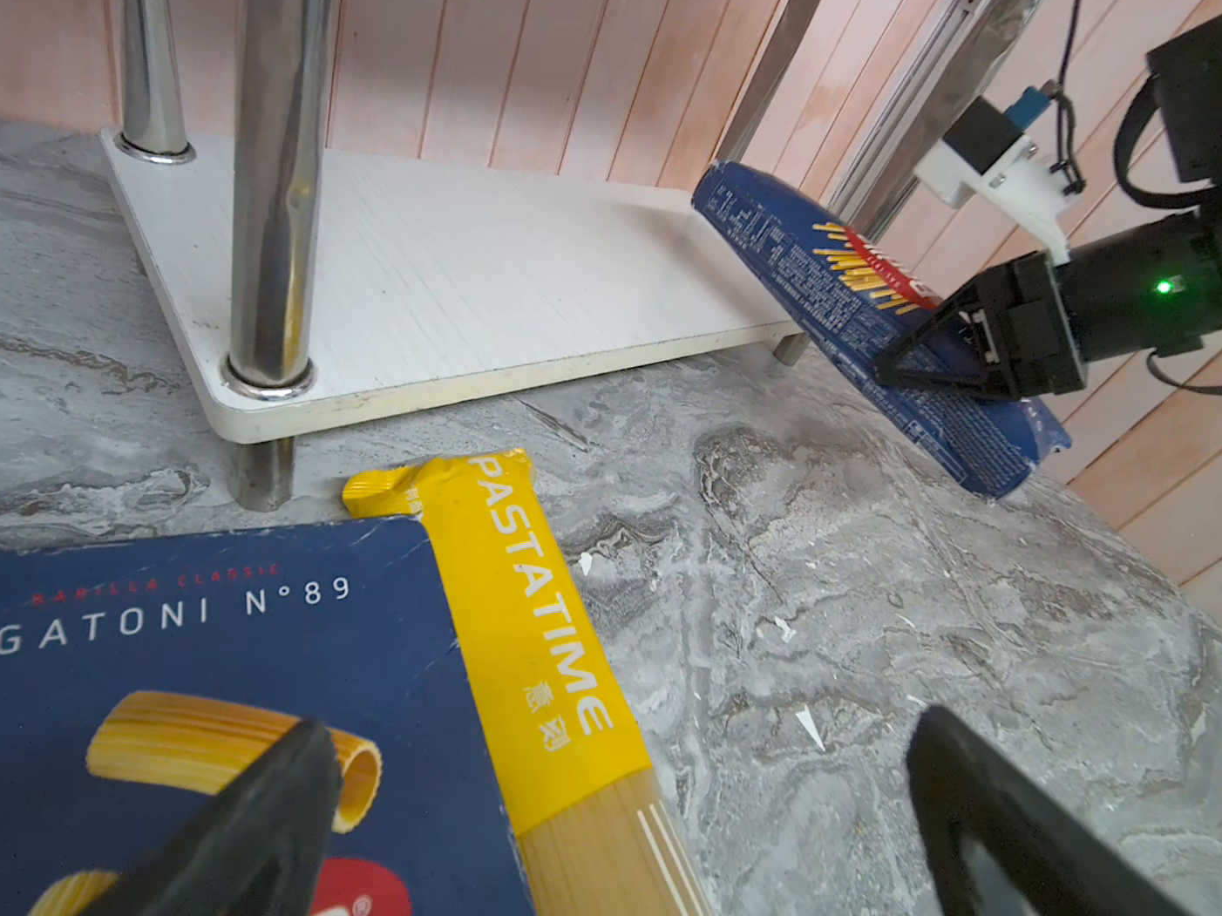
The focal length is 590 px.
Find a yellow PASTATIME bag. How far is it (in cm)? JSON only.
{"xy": [560, 725], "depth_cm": 20.1}
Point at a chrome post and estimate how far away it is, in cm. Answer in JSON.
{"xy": [274, 220], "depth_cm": 17.7}
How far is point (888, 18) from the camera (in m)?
0.719
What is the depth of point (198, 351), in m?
0.211
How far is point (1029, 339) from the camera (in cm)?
29.3
